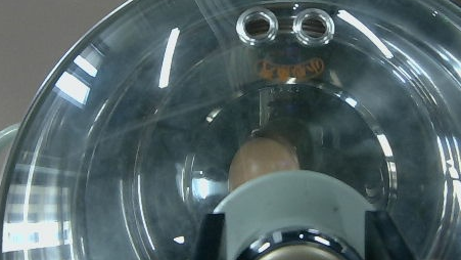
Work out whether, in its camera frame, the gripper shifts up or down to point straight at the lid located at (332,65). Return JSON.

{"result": "up"}

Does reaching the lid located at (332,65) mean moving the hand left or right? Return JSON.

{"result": "right"}

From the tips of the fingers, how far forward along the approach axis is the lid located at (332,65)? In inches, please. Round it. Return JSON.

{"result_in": 4}

